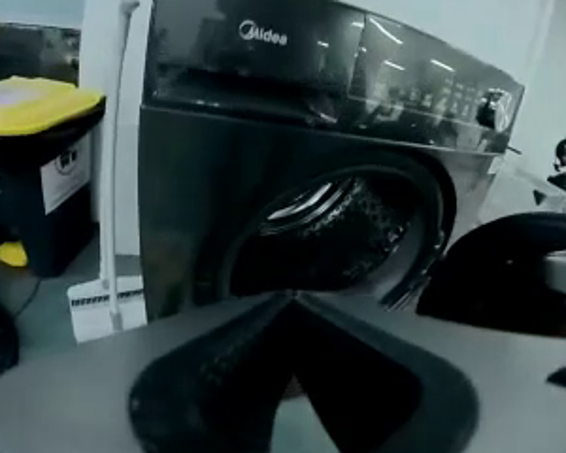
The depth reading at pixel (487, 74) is 32.0 cm.
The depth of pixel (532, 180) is 138.1 cm.
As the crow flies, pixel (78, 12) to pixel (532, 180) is 254.1 cm.
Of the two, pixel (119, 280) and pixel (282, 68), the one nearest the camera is pixel (282, 68).
